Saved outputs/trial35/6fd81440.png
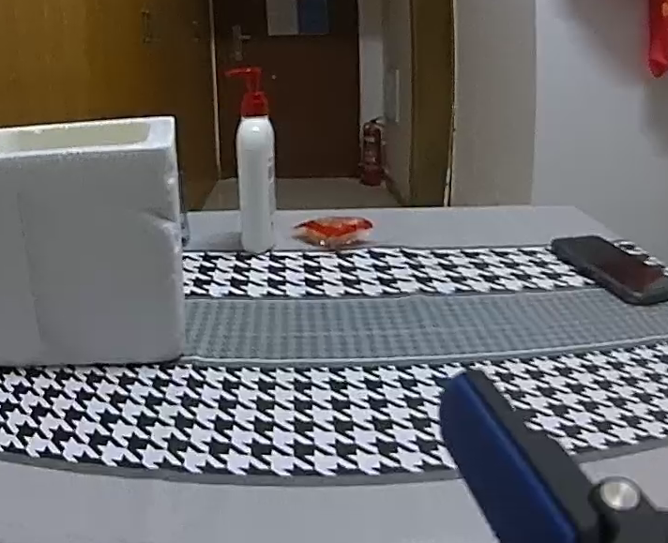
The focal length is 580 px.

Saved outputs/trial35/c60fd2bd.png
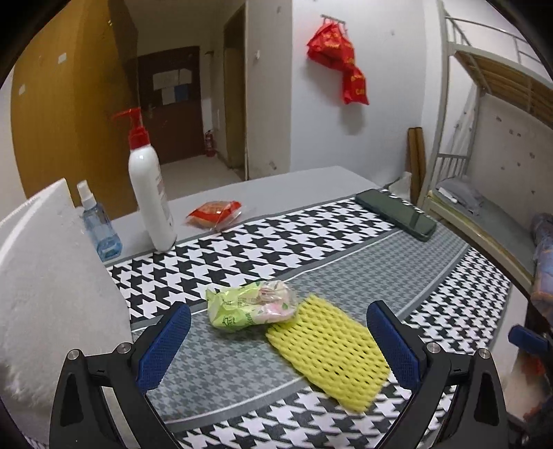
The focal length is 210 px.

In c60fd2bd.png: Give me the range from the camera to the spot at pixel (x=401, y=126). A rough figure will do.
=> 155 centimeters
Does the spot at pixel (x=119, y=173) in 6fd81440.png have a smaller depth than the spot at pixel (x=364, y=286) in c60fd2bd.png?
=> No
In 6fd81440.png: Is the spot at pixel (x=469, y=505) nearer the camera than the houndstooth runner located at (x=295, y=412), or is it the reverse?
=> The spot at pixel (x=469, y=505)
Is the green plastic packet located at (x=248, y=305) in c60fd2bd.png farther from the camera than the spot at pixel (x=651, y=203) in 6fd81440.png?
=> No
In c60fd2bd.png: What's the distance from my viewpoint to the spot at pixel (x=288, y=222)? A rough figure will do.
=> 33 centimeters
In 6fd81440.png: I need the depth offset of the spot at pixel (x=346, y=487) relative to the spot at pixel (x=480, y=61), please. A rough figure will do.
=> -161 centimeters
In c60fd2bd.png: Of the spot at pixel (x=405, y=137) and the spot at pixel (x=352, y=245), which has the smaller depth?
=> The spot at pixel (x=352, y=245)
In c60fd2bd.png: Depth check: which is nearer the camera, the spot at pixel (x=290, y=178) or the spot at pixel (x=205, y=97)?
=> The spot at pixel (x=290, y=178)
